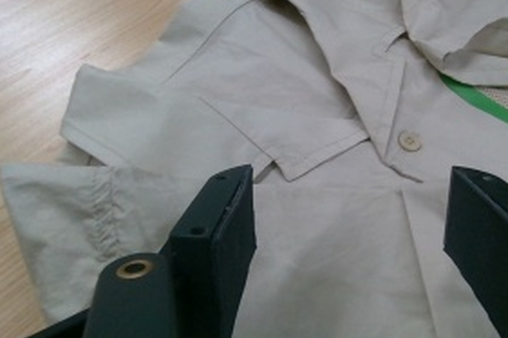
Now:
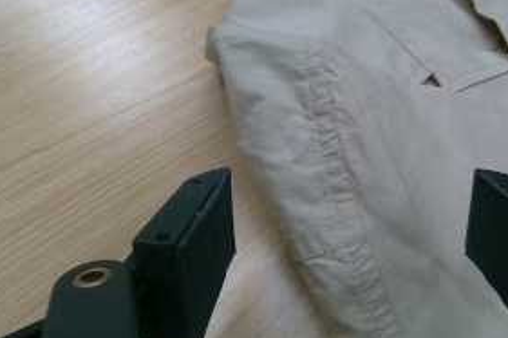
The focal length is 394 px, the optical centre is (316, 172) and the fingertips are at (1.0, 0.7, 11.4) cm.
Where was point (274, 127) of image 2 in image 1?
[58, 277]
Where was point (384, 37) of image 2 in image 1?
[222, 126]
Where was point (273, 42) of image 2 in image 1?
[56, 180]
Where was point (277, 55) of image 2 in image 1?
[61, 194]
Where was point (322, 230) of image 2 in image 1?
out of view
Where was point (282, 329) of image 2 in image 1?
out of view
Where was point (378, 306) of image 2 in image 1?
out of view
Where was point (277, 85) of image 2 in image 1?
[64, 227]
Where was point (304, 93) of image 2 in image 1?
[92, 233]
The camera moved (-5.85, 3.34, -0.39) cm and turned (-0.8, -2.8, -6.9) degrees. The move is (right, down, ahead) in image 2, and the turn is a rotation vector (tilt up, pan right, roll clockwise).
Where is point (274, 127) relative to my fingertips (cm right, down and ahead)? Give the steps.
In image 1: (58, 277)
Lens distortion: small
Without the rotation = (58, 277) rotated by (0.8, 2.8, 6.9) degrees = (75, 239)
Parallax in x = 75 − 274 = -199 px
Pixels from centre = 75 − 316 = -241 px
Depth = (focal length × move right − pixels from centre × move ahead) / parallax = (394 × (-5.85) − (-241) × (-0.39)) / (-199) = (-2304.9 − 93.99) / (-199) = -2398.89 / (-199) = 12.1 cm
Right of the camera = (x − centre x) × depth / focal length = (274 − 316) × 12.1 / 394 = -1.3 cm
Down from the camera = (y − centre y) × depth / focal length = (127 − 172) × 12.1 / 394 = -1.4 cm
From the fingertips = (right, down, depth) − fingertips = (-1.3, -1.4, 12.1) − (1.0, 0.7, 11.4) = (-2.3, -2.1, 0.7) cm
Between the fingers? no
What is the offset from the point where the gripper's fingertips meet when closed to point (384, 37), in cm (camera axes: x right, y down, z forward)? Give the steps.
In image 1: (222, 126)
Lens distortion: small
Without the rotation = (222, 126) rotated by (0.8, 2.8, 6.9) degrees = (248, 111)
Parallax in x = 248 − 384 = -136 px
Pixels from centre = 248 − 316 = -68 px
Depth = (focal length × move right − pixels from centre × move ahead) / parallax = (394 × (-5.85) − (-68) × (-0.39)) / (-136) = (-2304.9 − 26.52) / (-136) = -2331.42 / (-136) = 17.1 cm
Right of the camera = (x − centre x) × depth / focal length = (384 − 316) × 17.1 / 394 = 3.0 cm
Down from the camera = (y − centre y) × depth / focal length = (37 − 172) × 17.1 / 394 = -5.9 cm
From the fingertips = (right, down, depth) − fingertips = (3.0, -5.9, 17.1) − (1.0, 0.7, 11.4) = (2.0, -6.6, 5.7) cm
Between the fingers? no
